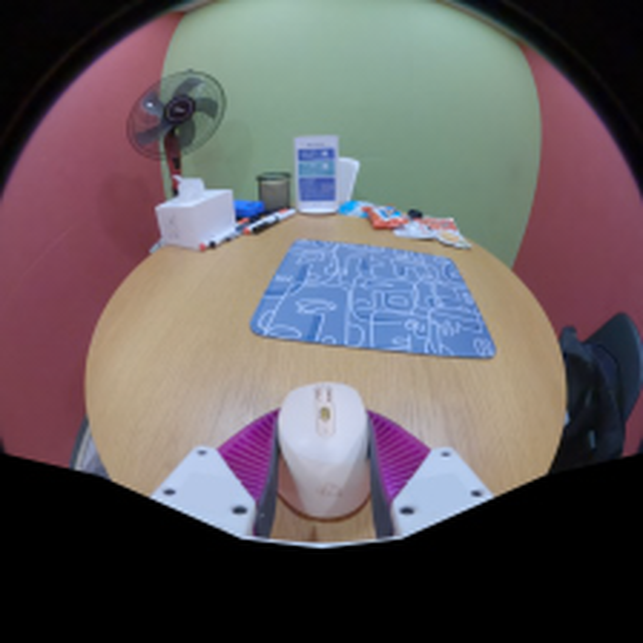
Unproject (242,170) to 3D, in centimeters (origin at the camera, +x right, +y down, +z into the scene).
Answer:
(-44.7, -84.4, 118.2)

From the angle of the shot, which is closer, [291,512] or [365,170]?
[291,512]

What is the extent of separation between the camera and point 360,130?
0.998 m

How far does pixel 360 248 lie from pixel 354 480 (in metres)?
0.390

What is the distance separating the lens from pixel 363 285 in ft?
1.136

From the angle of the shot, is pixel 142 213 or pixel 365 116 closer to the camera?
pixel 365 116

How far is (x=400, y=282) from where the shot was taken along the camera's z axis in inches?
13.96

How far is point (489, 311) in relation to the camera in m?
0.319

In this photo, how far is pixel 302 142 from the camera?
1.541ft

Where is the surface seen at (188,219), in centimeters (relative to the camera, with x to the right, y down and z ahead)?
(-25.4, -19.1, 39.9)

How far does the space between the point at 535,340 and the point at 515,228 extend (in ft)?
4.841

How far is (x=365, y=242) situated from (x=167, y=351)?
38.5 cm

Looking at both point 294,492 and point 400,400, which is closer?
point 294,492

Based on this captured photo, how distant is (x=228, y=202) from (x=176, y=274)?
19.4 centimetres

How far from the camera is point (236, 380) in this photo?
0.745 feet

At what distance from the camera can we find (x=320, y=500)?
0.117 meters

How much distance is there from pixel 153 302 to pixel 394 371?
34.1cm

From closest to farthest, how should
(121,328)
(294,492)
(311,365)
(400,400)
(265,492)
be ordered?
(265,492) < (294,492) < (400,400) < (311,365) < (121,328)

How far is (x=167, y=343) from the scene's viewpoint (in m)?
0.257

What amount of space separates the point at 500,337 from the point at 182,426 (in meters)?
0.386

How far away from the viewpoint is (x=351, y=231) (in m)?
0.502

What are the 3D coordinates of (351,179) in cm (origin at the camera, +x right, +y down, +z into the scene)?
(11.3, -53.6, 84.3)

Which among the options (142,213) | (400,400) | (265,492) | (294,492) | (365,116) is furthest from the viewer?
(142,213)
